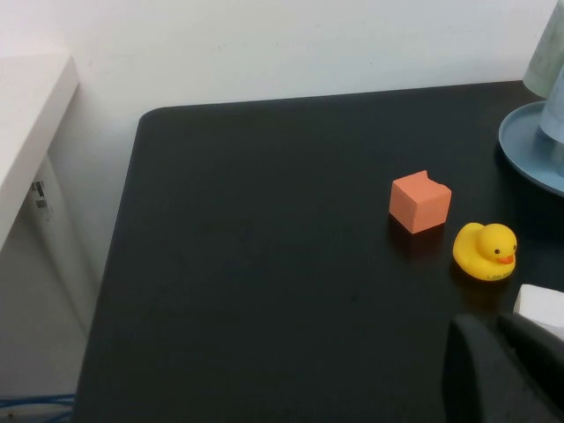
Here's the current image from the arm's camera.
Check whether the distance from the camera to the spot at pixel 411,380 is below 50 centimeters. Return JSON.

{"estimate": true}

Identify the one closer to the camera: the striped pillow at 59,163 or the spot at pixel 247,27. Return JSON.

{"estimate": null}

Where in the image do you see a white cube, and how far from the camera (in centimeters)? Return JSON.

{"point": [542, 309], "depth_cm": 41}

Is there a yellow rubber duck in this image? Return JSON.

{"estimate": true}

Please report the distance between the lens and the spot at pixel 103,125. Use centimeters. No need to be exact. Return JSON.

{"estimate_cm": 71}

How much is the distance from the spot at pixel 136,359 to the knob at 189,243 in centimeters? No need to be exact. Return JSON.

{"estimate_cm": null}

